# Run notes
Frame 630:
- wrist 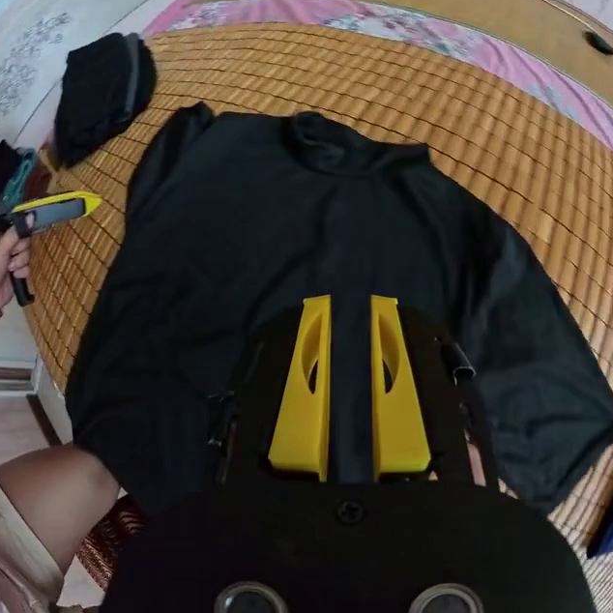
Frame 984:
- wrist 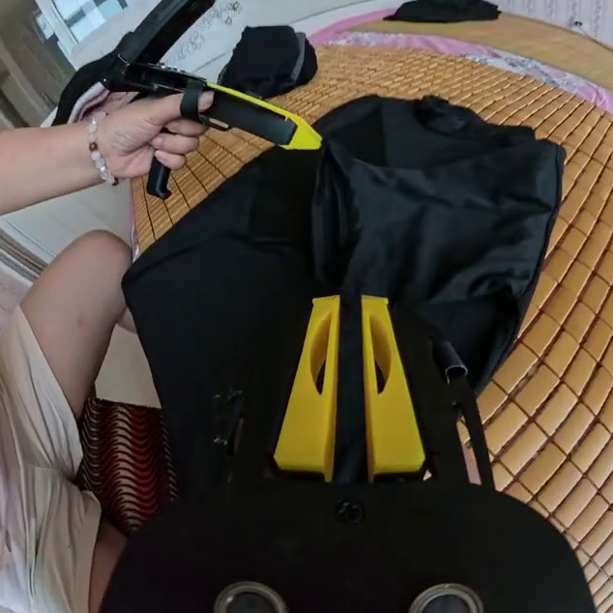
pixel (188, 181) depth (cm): 57.3
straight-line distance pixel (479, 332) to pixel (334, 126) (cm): 45.8
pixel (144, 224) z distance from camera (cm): 55.9
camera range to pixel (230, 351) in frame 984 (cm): 31.3
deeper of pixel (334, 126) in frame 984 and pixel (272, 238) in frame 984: pixel (334, 126) in frame 984
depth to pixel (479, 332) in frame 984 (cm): 21.7
